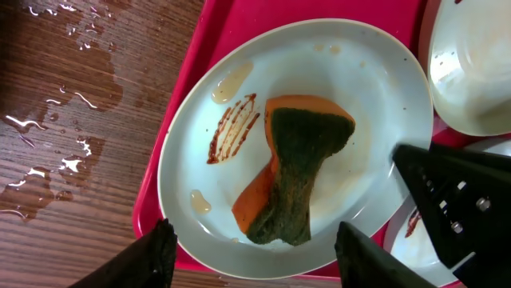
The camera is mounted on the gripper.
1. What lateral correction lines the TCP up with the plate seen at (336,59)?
49 mm to the right, approximately.
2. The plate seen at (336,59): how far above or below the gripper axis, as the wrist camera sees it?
50 mm up.
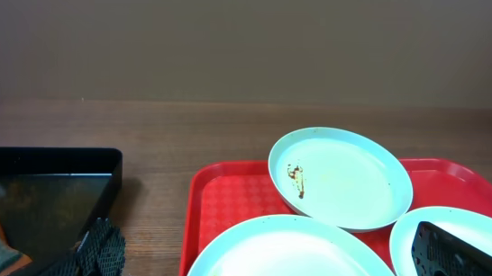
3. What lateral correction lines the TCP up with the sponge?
239 mm to the left, approximately.
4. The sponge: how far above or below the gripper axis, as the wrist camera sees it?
144 mm down.
